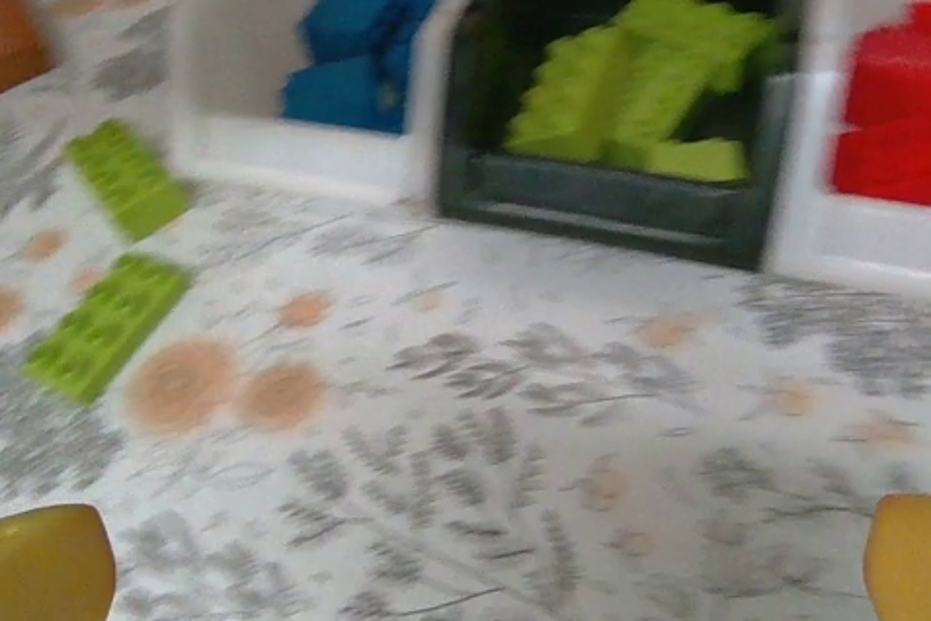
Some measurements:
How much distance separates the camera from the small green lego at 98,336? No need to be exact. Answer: Somewhere near 29 centimeters.
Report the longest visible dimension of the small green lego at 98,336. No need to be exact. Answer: I'd put the small green lego at 98,336 at 6 centimeters.
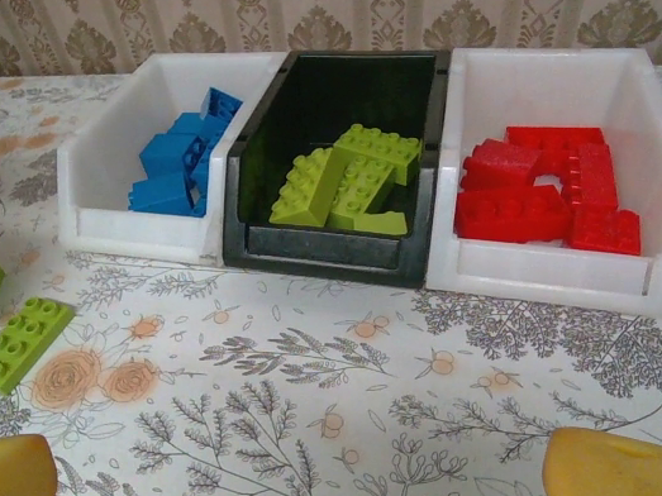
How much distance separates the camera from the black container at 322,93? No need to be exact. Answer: Somewhere near 39 centimeters.
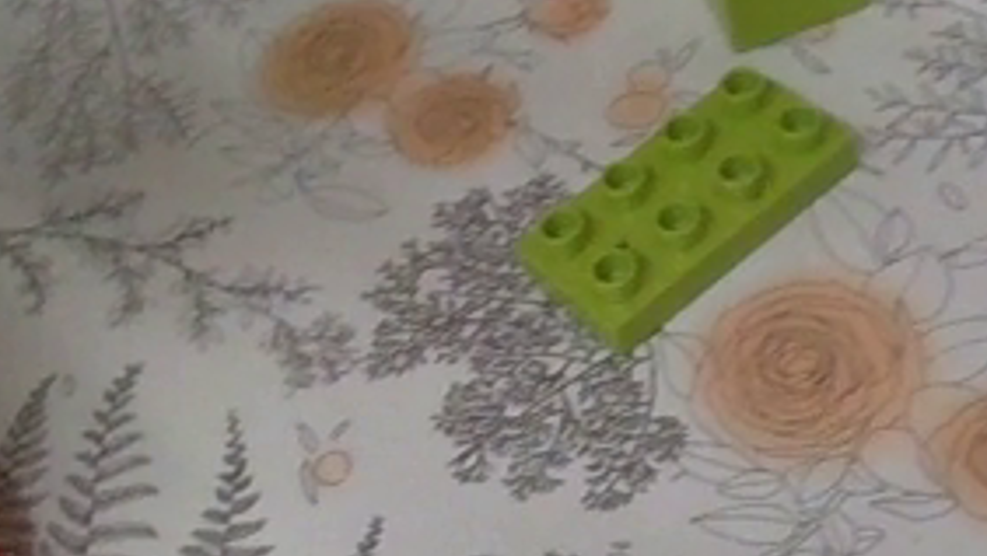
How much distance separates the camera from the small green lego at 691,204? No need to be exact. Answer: Somewhere near 26 centimeters.
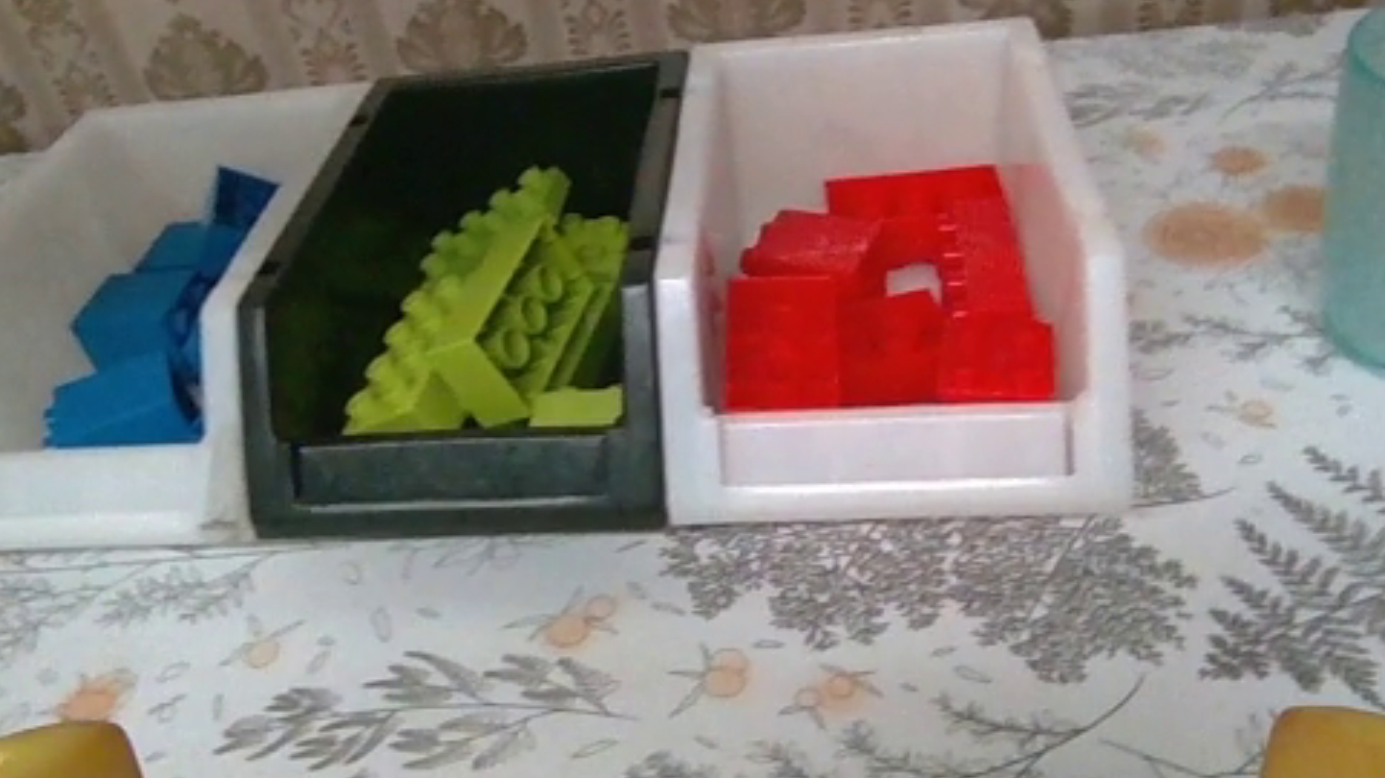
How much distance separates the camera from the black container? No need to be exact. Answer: Somewhere near 43 centimeters.
